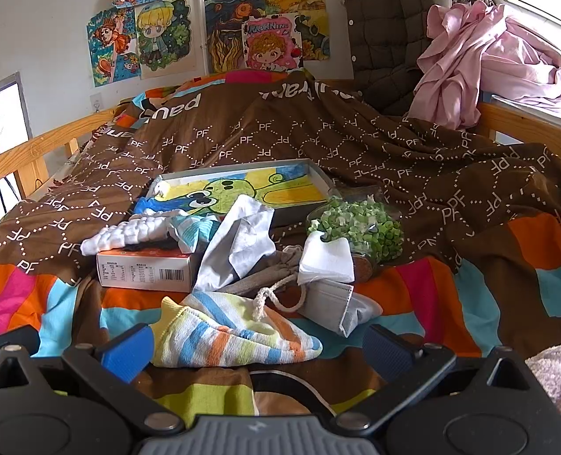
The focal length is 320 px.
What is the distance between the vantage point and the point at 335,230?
0.444 metres

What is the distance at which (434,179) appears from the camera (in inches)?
21.04

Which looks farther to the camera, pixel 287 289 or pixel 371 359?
pixel 287 289

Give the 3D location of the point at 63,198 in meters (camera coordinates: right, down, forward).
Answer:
(-0.408, -0.062, 0.519)

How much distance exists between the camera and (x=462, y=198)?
1.529ft

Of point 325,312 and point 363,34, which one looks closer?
point 325,312

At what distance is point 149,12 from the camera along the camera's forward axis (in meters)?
1.139

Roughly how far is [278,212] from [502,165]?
14.65 inches

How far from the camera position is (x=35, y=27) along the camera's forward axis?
1.077 meters

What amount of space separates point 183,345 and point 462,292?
29.3cm

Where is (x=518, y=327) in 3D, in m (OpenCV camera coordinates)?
(0.235, 0.092, 0.245)

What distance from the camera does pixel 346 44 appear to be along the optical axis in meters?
1.251

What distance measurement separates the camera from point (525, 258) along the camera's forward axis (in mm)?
286

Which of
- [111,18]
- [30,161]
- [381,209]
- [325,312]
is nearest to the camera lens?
[325,312]

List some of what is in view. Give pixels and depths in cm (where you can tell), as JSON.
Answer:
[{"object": "brown coat", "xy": [395, 17], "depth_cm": 82.7}, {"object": "white cloth", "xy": [327, 261], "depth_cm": 35.6}, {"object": "cartoon drawing", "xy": [245, 191]}, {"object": "white carton", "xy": [146, 270], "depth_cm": 37.7}, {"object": "grey face mask", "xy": [331, 303], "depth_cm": 30.3}, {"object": "grey drawstring pouch", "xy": [276, 277], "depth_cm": 36.1}]

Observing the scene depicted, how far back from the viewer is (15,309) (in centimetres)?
29.6

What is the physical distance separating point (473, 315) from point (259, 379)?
0.212m

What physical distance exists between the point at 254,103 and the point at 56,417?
92.3 cm
